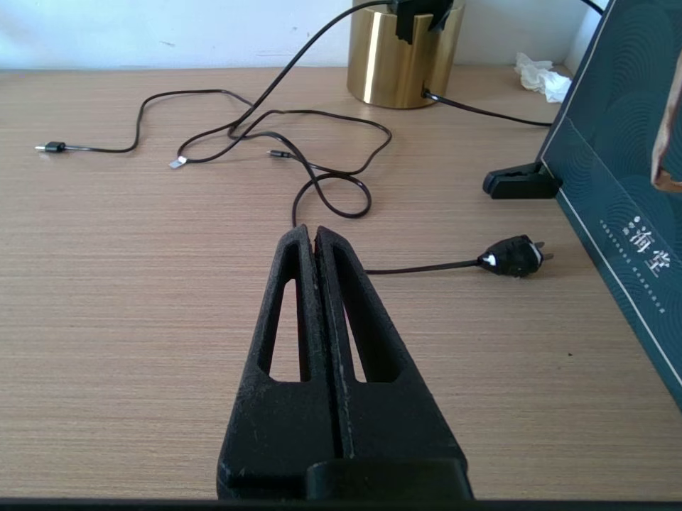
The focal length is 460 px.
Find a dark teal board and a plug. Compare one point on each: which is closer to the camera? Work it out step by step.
Dark teal board: pixel (652, 233), depth: about 31.3 cm
Plug: pixel (513, 257), depth: about 35.3 cm
Compare the depths: 31.3 < 35.3
Answer: dark teal board
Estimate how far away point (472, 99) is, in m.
0.535
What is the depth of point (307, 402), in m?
0.075
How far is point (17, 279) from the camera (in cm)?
36.3
